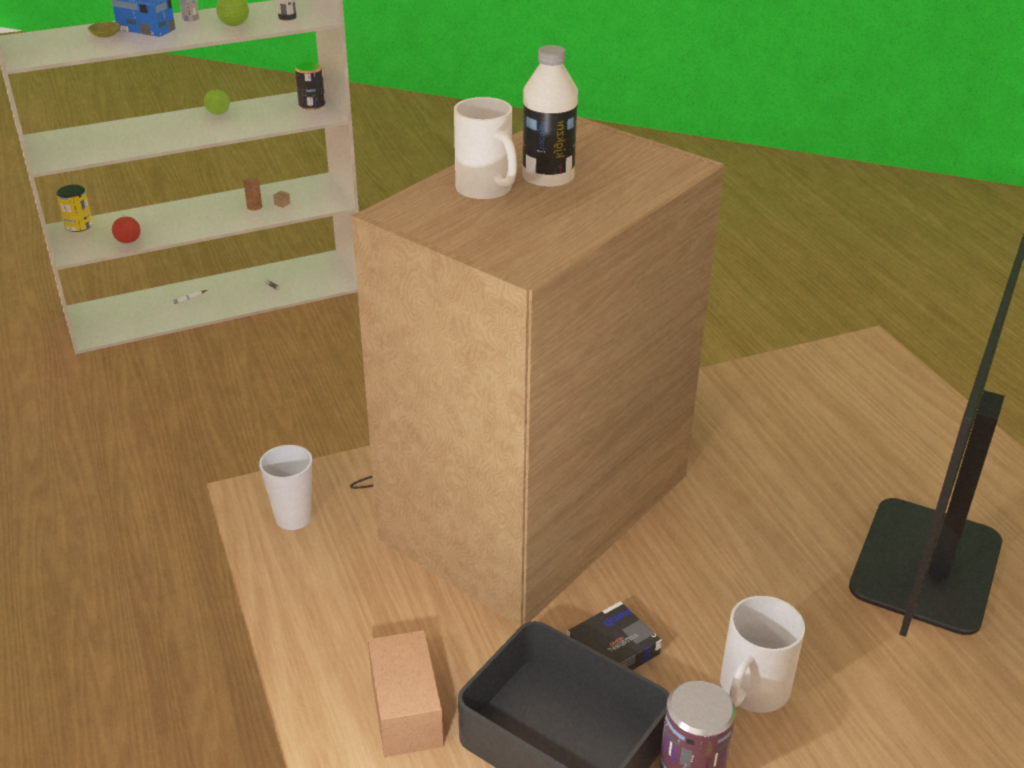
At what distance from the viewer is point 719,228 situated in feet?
12.496

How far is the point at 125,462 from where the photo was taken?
283.1 cm

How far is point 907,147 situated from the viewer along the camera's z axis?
13.582ft

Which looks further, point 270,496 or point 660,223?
point 270,496

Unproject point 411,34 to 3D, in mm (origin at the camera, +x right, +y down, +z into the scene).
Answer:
(-393, -1368, 4584)

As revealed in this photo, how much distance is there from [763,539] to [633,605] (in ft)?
0.754

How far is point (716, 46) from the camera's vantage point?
13.720ft

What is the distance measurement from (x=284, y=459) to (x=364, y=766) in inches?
18.72

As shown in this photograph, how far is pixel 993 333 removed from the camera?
1286 mm

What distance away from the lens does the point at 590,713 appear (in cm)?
138.8

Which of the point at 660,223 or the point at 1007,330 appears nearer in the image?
the point at 660,223

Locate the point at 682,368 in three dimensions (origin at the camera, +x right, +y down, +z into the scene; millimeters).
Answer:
(230, -21, 1583)

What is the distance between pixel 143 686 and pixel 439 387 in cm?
125.0

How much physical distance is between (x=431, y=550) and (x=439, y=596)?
0.061 meters

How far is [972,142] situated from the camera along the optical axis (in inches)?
159.47

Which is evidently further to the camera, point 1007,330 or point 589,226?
point 1007,330

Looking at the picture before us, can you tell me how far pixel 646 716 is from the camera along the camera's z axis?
1374 millimetres
